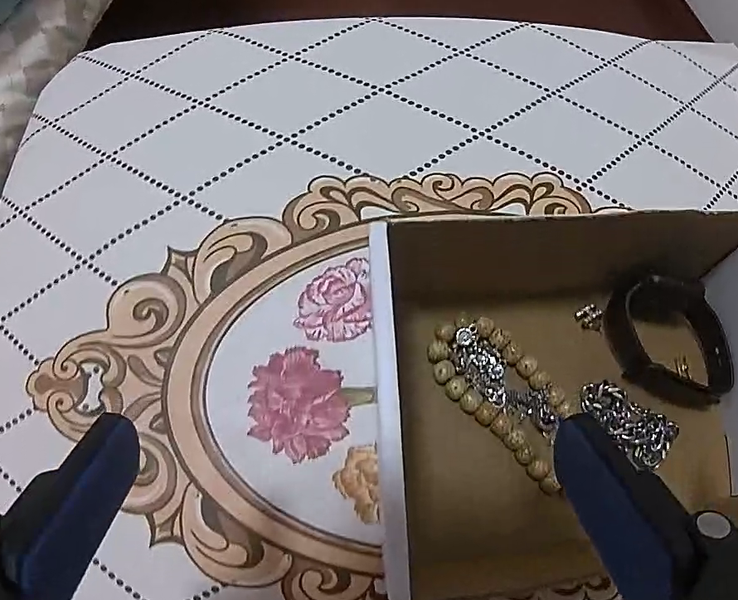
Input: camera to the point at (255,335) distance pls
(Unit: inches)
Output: 9in.
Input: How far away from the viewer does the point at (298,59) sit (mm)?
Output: 280mm.
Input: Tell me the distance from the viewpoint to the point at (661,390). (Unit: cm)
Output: 20cm.
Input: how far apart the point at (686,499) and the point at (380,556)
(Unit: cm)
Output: 14cm.
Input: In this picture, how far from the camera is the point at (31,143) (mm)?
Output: 258mm.
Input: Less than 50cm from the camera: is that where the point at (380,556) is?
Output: Yes.
